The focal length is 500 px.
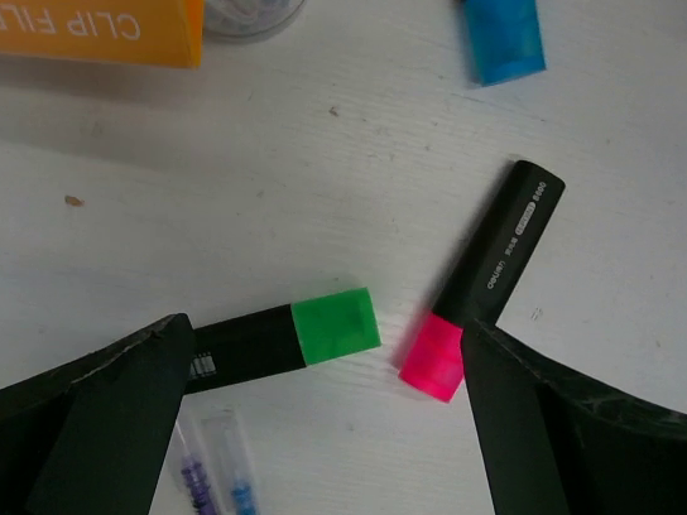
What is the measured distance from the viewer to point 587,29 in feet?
0.666

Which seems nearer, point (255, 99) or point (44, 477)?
point (44, 477)

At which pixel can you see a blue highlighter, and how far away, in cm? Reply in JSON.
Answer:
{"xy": [501, 28], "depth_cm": 18.3}

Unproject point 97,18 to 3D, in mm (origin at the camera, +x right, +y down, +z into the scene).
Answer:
(-59, -57, 119)

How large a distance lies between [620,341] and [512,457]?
158 millimetres

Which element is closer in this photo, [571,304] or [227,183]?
[227,183]

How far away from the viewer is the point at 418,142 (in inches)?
7.96

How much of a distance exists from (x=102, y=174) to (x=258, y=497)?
15.4 cm

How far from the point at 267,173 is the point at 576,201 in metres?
0.133

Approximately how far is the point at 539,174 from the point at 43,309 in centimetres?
20.6

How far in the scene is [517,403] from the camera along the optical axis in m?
0.102

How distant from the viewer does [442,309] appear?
204 millimetres

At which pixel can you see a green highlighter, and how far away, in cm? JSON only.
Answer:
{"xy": [283, 337], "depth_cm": 19.4}

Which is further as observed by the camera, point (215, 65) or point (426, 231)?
point (426, 231)

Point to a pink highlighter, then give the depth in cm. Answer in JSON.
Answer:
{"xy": [485, 287], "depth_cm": 20.1}

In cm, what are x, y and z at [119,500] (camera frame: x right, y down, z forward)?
(-4.8, 5.2, 10.3)

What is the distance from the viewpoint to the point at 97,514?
0.309 feet

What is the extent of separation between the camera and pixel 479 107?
0.203 meters

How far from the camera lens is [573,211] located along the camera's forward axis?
8.52 inches

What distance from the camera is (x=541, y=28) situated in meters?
0.200
